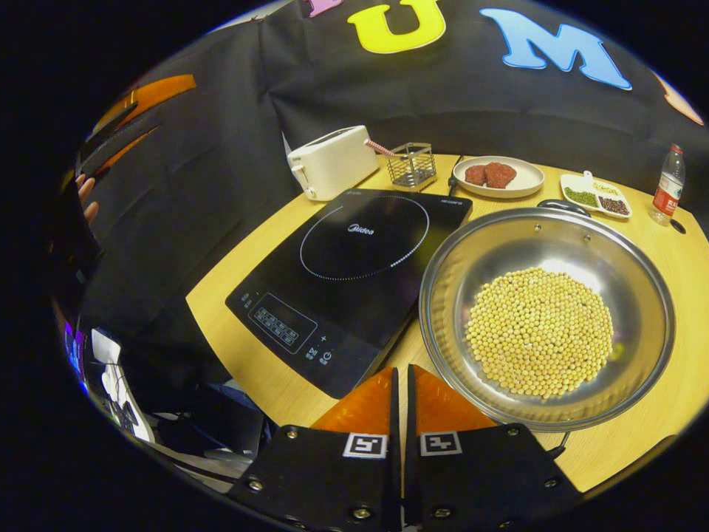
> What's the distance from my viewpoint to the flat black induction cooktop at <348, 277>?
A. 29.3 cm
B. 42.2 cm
A
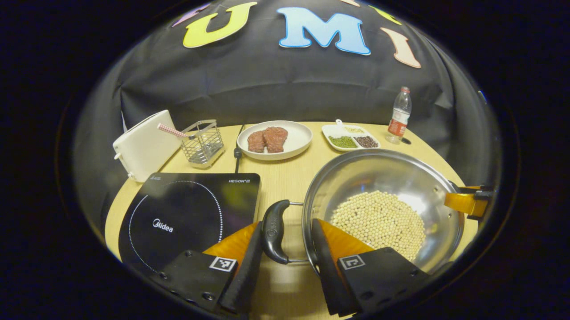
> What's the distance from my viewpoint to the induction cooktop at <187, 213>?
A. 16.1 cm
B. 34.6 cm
A
